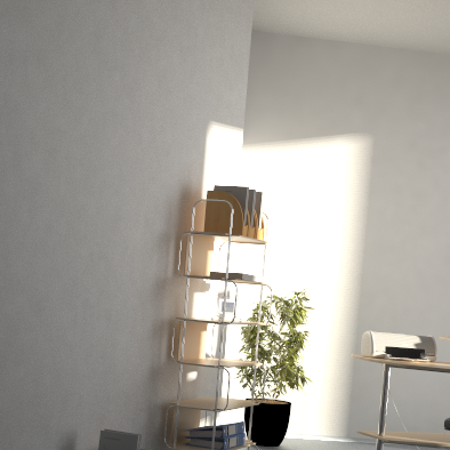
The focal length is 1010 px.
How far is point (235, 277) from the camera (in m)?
6.106
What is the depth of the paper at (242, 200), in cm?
598.1
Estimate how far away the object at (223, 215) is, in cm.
596.2
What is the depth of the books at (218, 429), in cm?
608.3
